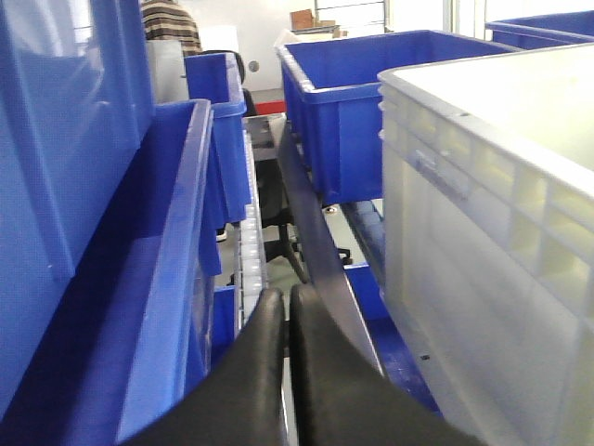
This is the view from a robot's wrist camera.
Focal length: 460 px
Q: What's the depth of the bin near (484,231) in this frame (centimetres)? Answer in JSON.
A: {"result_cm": 23}
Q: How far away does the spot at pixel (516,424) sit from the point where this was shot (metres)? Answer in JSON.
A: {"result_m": 0.24}
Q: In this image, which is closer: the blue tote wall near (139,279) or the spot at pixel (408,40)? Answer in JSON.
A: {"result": "blue tote wall near (139,279)"}
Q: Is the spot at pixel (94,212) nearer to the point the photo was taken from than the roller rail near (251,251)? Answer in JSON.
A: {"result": true}
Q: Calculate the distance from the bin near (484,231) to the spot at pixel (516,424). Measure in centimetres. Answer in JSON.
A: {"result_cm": 10}
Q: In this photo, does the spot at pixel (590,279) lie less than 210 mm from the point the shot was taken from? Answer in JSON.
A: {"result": true}
